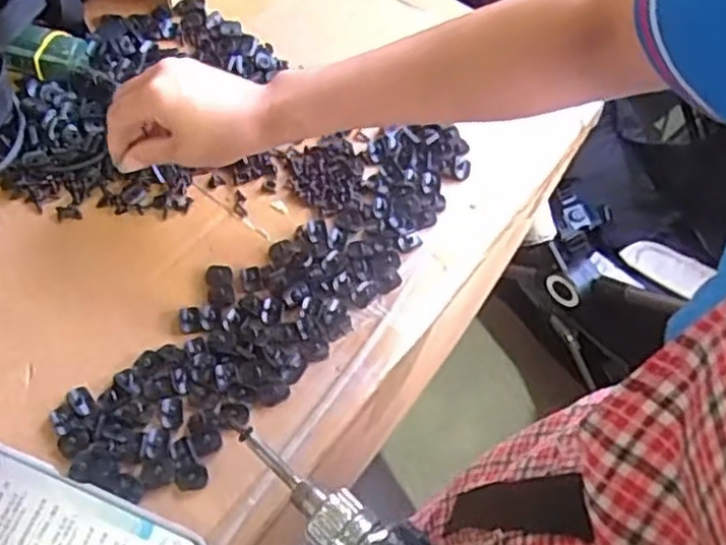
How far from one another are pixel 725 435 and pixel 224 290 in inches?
13.75

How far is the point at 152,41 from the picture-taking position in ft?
1.986

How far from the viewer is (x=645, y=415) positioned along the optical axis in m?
0.266

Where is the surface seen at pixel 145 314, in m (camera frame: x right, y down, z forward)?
(-0.154, 0.029, 0.504)

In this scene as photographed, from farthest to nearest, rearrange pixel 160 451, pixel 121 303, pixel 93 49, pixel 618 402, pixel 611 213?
pixel 611 213 → pixel 93 49 → pixel 121 303 → pixel 160 451 → pixel 618 402

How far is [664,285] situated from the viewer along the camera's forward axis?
1175mm

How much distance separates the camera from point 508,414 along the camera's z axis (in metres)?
1.444

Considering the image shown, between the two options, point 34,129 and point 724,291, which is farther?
point 34,129

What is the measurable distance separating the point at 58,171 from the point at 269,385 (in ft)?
0.773

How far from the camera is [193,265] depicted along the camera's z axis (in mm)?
523

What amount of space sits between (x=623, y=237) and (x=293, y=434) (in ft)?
2.877

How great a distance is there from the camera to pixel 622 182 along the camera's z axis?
4.063ft

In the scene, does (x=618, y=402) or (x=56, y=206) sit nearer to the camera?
(x=618, y=402)

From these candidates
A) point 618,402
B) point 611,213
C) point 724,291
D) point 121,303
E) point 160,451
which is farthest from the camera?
point 611,213

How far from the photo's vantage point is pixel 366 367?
50.0 cm

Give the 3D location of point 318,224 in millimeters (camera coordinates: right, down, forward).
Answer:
(-35, -37, 545)

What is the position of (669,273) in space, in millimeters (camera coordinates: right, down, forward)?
(457, -5, 1179)

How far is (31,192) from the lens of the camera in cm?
52.8

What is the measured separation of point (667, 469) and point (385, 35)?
499 mm

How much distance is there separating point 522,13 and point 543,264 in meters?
0.590

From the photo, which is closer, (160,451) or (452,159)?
(160,451)

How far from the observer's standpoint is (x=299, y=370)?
0.488 meters

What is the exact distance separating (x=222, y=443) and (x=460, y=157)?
28.5 centimetres
